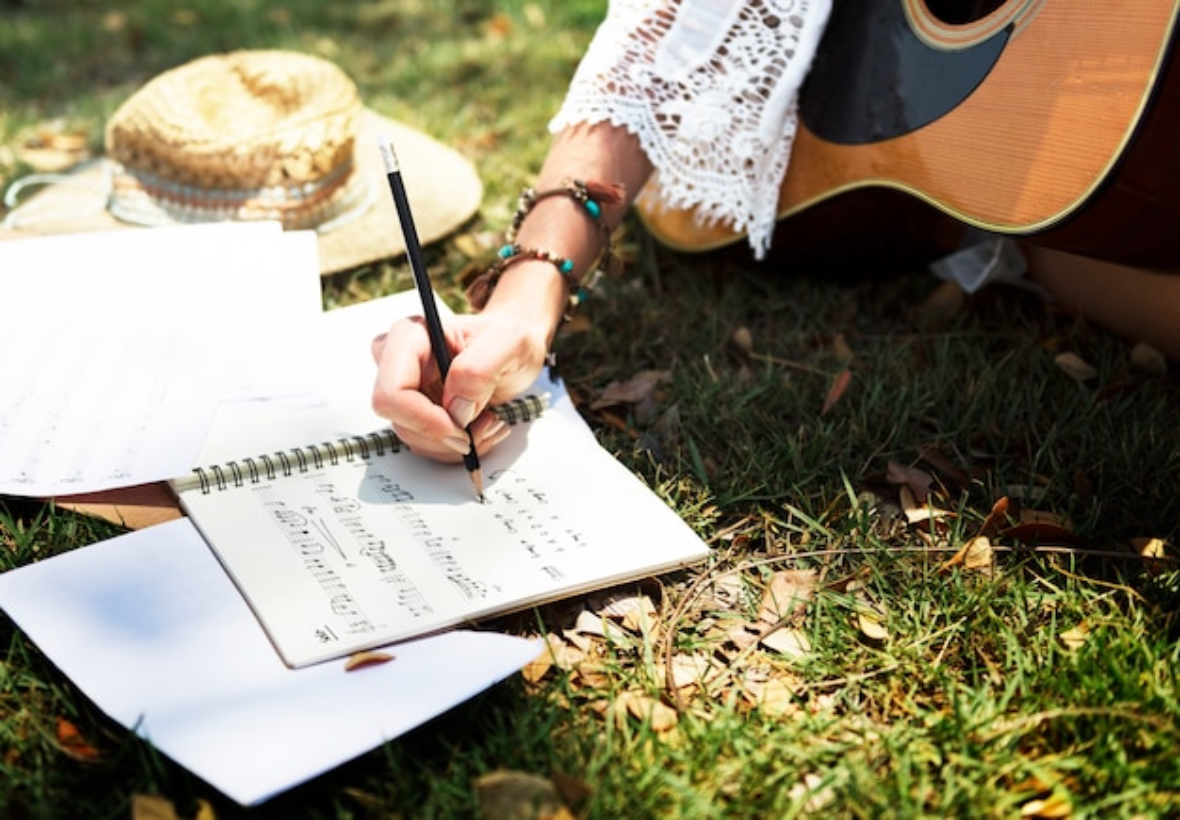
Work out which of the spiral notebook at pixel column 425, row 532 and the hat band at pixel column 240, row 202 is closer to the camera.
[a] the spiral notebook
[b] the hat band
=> [a]
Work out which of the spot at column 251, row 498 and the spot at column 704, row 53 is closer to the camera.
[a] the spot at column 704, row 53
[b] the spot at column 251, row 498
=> [b]
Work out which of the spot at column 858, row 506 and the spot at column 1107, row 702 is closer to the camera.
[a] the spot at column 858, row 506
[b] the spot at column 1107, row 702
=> [b]
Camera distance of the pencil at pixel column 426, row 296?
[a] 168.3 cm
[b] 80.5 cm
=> [b]
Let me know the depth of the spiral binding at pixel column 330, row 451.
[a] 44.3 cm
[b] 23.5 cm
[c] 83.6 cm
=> [c]
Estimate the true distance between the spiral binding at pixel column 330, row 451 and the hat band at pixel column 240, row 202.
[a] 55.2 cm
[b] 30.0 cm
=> [b]
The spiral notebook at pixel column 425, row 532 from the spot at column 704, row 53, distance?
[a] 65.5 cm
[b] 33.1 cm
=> [b]
